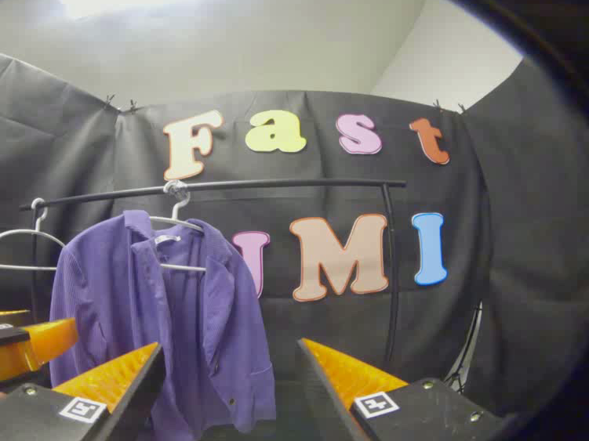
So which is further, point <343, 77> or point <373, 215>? point <343, 77>
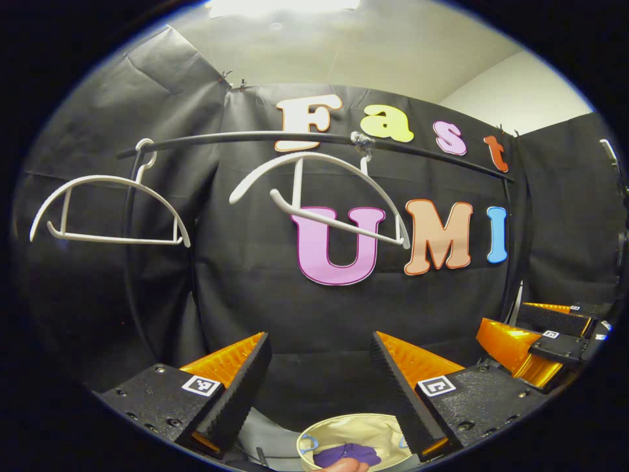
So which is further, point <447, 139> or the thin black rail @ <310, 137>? point <447, 139>
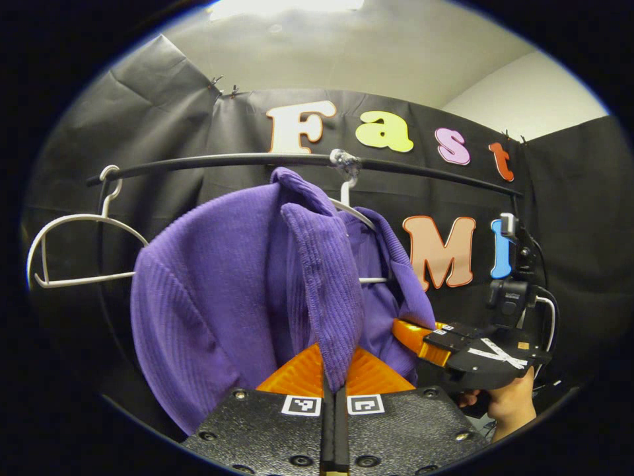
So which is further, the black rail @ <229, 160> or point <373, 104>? point <373, 104>
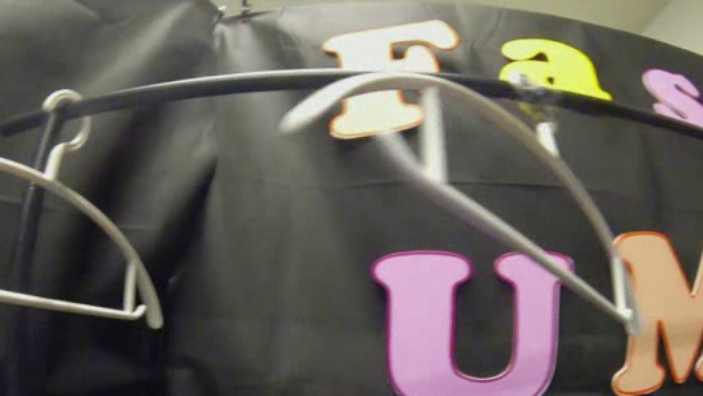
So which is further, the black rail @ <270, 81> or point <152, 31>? point <152, 31>
